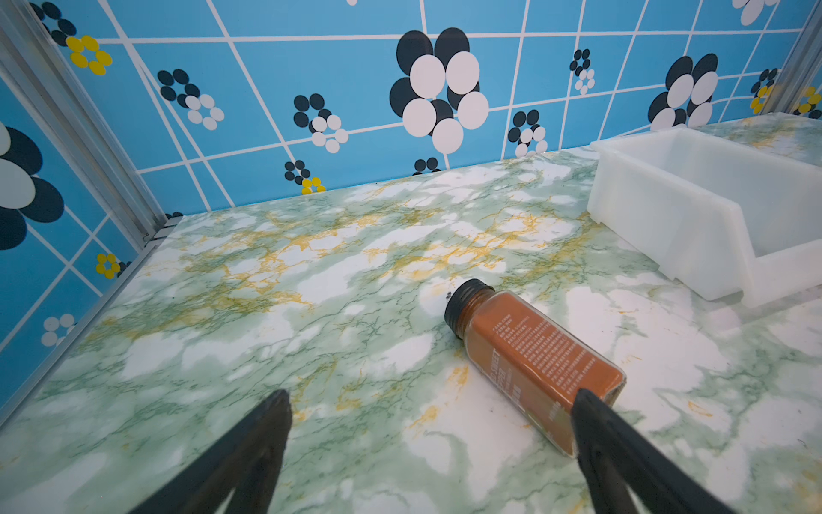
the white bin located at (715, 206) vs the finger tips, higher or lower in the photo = higher
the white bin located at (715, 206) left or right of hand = right
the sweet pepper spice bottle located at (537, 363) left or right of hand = right
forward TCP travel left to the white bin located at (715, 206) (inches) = 5.2
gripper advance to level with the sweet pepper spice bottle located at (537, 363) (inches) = 2.1
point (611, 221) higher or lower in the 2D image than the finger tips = higher
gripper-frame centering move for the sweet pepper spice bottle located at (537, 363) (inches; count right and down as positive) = [2.5, 1.7]
